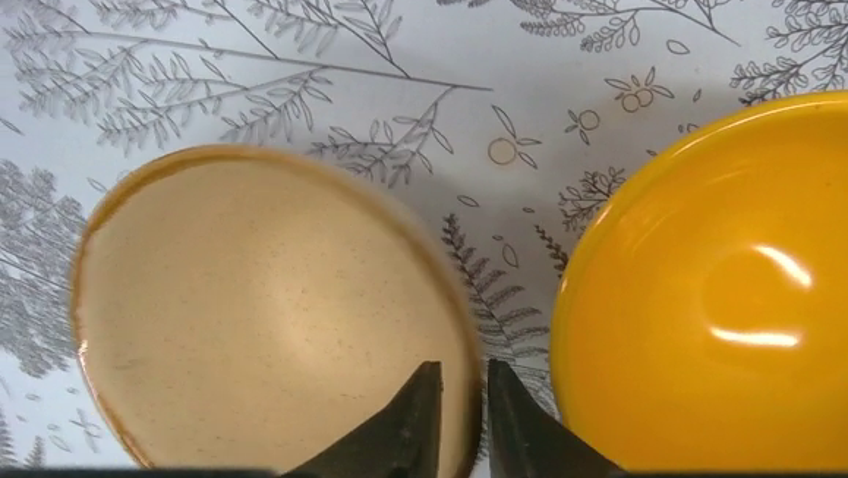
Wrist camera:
(1) How much space is there between your fingertips and the yellow-orange bowl at pixel (747, 313)? Round it. Say it as you would aloud.
Solution: eight centimetres
(2) How far would the fingers have to move in a straight line to touch the beige bowl at pixel (258, 298)? Round it. Say it as you would aloud.
Solution: six centimetres
